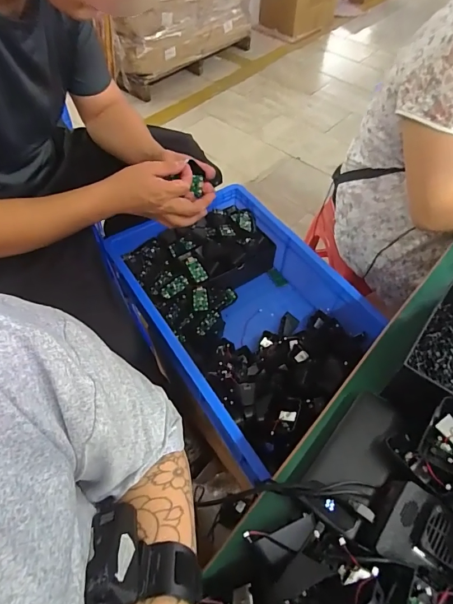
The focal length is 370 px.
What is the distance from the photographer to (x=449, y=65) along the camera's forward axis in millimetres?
553

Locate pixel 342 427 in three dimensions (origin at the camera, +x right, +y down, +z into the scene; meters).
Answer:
(0.136, 0.147, 0.441)

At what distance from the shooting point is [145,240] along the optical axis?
0.909m

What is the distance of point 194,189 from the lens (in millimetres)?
626

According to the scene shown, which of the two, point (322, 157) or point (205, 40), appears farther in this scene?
point (205, 40)

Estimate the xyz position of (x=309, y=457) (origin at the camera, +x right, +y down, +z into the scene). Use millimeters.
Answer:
(94, 176, 426)

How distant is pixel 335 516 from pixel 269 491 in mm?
70

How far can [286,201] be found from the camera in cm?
173.1

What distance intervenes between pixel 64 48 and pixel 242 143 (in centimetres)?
145.3

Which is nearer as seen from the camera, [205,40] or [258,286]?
[258,286]

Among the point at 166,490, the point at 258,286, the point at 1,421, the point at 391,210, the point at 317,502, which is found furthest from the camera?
the point at 258,286

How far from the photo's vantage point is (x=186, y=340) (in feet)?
2.757

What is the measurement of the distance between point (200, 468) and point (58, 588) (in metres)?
0.939

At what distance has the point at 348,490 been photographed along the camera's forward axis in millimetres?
382

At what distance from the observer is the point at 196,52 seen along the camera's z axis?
240.8cm

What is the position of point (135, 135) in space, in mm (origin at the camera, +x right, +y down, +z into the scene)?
(-193, -353, 788)

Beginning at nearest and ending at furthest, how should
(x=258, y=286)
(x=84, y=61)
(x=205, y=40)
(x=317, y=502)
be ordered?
(x=317, y=502)
(x=84, y=61)
(x=258, y=286)
(x=205, y=40)

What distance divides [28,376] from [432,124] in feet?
2.164

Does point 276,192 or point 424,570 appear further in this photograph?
point 276,192

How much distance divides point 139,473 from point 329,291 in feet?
2.116

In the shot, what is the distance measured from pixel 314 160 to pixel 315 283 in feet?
4.403

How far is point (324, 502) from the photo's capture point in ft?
1.272

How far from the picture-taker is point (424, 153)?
0.622m
